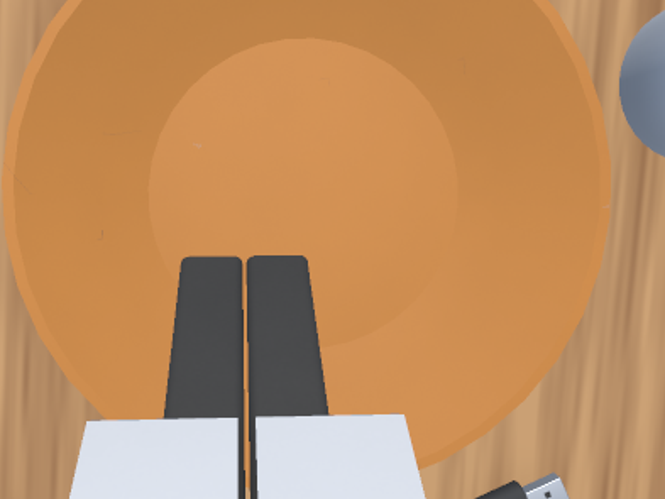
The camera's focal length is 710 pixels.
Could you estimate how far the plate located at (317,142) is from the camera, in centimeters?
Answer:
About 21.0 centimeters from the camera.
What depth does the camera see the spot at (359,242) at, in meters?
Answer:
Roughly 0.215 meters.
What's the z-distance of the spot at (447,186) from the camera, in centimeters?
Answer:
The spot at (447,186) sits about 21.6 centimeters away.
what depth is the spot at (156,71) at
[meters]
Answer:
I'd estimate 0.198 meters.
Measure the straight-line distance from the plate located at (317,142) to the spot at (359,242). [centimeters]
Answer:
Roughly 3.2 centimeters.
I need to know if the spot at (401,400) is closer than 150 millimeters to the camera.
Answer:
No.
